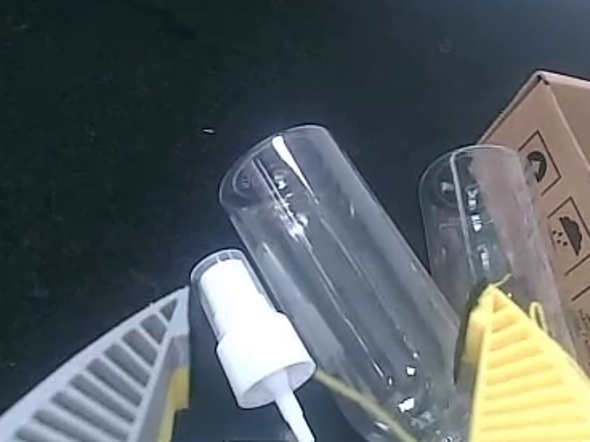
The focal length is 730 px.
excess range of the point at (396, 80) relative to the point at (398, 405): 125mm
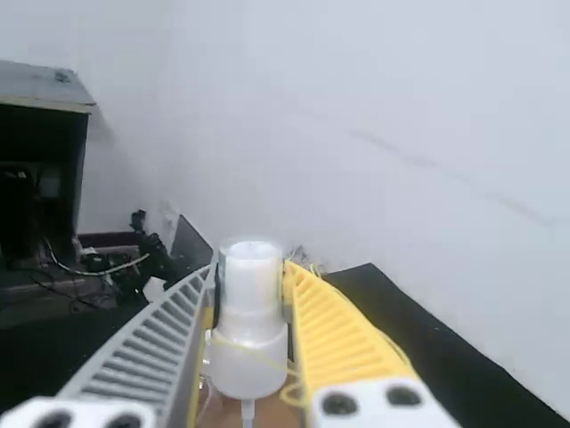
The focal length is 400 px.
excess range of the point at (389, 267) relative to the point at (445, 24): 94mm
